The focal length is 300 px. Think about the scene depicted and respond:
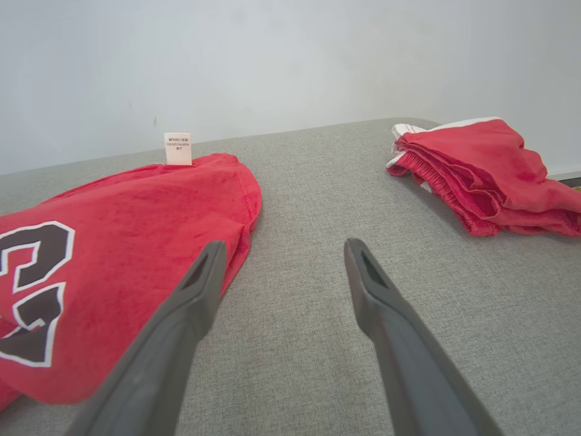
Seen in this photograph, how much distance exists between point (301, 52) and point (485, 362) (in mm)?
550

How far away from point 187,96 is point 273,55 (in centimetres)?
17.2

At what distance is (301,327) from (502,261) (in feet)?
0.520

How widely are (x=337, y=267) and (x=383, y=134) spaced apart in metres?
0.267

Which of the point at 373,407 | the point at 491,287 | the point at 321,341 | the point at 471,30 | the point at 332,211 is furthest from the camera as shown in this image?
the point at 471,30

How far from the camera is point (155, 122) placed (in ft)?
1.891

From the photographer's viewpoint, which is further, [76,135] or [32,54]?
[76,135]

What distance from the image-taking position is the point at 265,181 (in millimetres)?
315

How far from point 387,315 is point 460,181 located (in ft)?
0.640

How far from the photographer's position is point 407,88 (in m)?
0.606

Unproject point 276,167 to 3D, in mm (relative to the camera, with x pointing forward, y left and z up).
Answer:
(343, 16, 57)

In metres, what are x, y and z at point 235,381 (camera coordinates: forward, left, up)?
(0.161, 0.031, -0.093)

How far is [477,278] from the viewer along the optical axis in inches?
8.03

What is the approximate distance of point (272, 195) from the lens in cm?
29.5

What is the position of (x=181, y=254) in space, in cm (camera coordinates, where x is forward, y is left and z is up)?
(20.4, 7.5, -2.5)

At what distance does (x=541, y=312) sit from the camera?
0.181 m

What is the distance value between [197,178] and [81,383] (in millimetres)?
167

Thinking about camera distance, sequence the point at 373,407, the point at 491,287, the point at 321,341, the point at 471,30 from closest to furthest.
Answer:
the point at 373,407, the point at 321,341, the point at 491,287, the point at 471,30

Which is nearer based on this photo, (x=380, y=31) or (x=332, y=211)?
(x=332, y=211)

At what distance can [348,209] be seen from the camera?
0.270 metres

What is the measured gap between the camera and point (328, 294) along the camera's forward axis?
7.92 inches

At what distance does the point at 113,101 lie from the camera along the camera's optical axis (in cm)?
54.7

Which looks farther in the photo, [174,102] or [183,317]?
[174,102]
